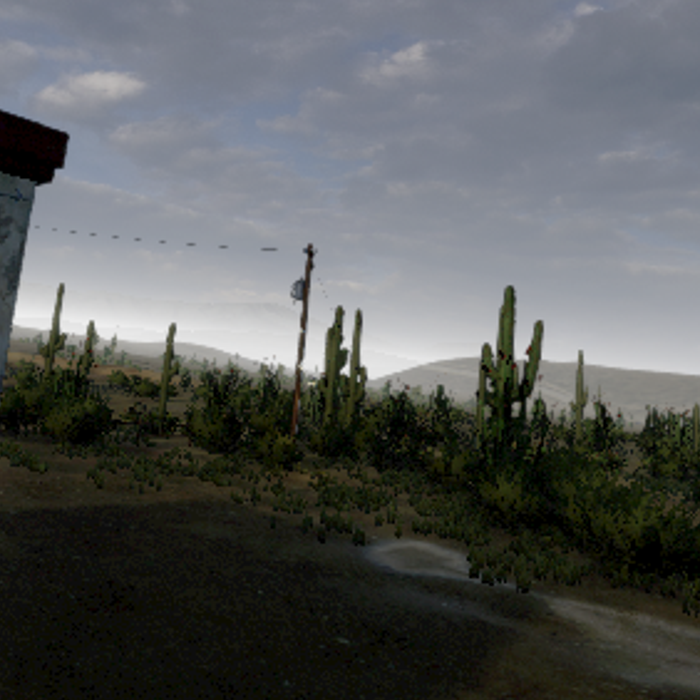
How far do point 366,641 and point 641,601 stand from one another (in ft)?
28.4

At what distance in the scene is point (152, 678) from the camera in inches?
368

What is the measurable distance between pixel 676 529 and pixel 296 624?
1090cm

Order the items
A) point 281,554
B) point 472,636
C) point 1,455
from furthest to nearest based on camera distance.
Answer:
1. point 1,455
2. point 281,554
3. point 472,636

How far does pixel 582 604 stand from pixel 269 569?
20.7 ft

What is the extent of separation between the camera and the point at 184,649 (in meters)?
10.4

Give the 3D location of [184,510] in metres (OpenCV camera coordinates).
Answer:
(-4.09, 3.71, 19.90)

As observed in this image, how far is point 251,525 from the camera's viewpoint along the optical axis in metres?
19.5

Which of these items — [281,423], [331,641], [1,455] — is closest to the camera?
[331,641]

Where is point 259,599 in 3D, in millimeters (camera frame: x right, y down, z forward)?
(-1529, 3727, 13327)

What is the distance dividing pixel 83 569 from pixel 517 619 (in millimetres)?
7422

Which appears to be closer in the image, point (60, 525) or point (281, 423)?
point (60, 525)

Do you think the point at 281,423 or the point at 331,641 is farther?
the point at 281,423

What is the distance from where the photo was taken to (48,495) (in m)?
18.8

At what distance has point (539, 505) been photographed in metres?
24.7

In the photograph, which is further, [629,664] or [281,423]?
[281,423]

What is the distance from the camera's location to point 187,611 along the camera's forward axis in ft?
39.5

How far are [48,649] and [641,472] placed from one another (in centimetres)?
4686

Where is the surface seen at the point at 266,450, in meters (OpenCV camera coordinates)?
(-3.06, 3.26, 28.63)

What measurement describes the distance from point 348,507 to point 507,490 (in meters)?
4.51

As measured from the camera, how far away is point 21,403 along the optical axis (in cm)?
2686

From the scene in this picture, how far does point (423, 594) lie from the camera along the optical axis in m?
15.8

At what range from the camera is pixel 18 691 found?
8219 mm
